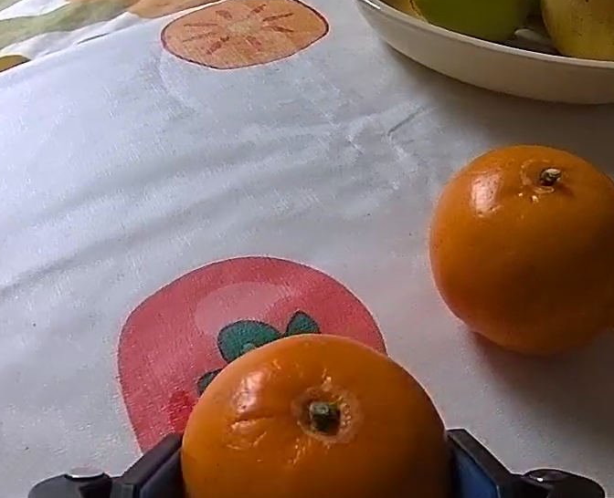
Which of the two, the surface at (285,237) or the small orange at (314,463), is further from the camera?
1: the surface at (285,237)
2: the small orange at (314,463)

1

Could you estimate how far the surface at (344,5) is from the camera?
1: 237 millimeters
2: 354 millimeters
3: 159 millimeters
4: 529 millimeters

2

Determine whether the surface at (487,170) is located at a distance greater than 300 millimeters from the camera.
1: No
2: Yes

1

What depth would a depth sensor at the camera report for the surface at (196,161)?
1: 261 millimeters
2: 392 millimeters
3: 588 millimeters

1

I want the one farther from the camera, the surface at (140,362) or the surface at (192,118).
1: the surface at (192,118)
2: the surface at (140,362)

1

Let me know the depth of the surface at (138,430).
1: 326 millimeters
2: 97 millimeters
3: 178 millimeters

3

What is the direct line distance between the small orange at (314,463) and the surface at (344,5)?
1: 65 millimeters
2: 138 millimeters
3: 293 millimeters

3

how far the surface at (196,161) from the surface at (285,237)
1: 21 millimeters
2: 13 millimeters
3: 34 millimeters
4: 56 millimeters

4

